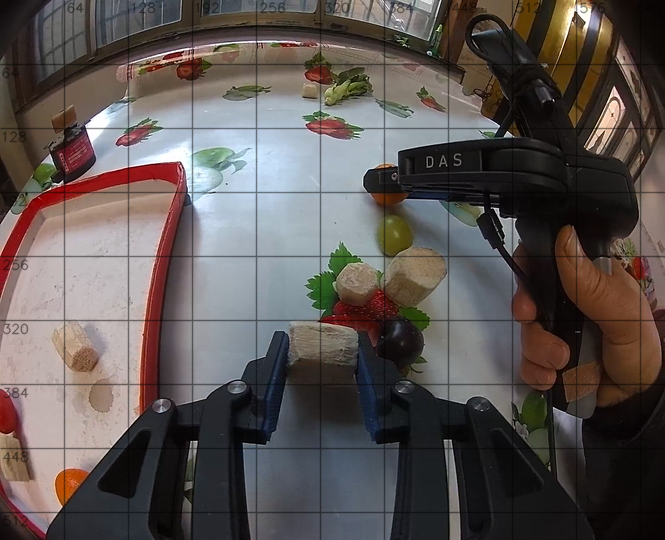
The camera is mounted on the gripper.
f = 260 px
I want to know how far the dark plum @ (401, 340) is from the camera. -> about 0.124 meters
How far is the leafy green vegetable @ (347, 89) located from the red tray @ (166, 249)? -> about 0.398 meters
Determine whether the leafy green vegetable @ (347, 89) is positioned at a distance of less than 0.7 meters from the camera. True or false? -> true
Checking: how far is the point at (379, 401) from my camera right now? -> about 0.073 meters
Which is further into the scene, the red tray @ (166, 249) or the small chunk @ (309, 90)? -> the small chunk
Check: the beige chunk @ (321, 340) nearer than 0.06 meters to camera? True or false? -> false
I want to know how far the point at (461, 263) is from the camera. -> about 0.191 meters
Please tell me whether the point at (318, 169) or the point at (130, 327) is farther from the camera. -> the point at (318, 169)
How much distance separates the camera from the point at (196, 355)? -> about 0.123 meters
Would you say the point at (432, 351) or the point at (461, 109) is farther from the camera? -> the point at (461, 109)
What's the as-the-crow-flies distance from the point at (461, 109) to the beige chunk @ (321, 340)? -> about 0.714 meters
